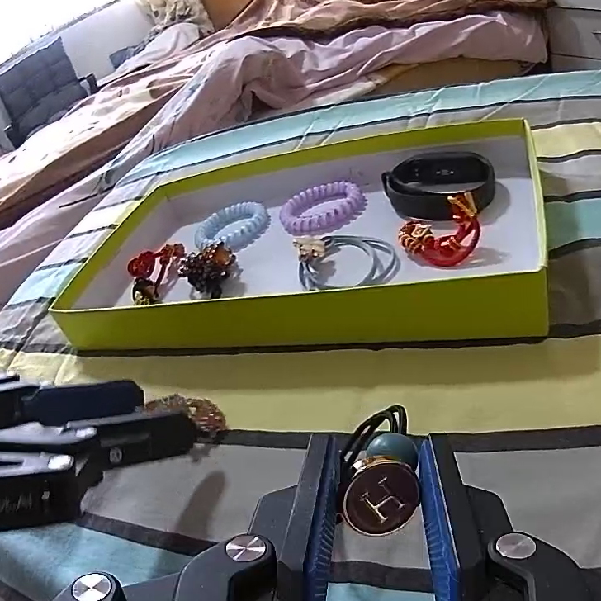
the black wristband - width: 62 millimetres
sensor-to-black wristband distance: 302 millimetres
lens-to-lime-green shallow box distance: 186 millimetres
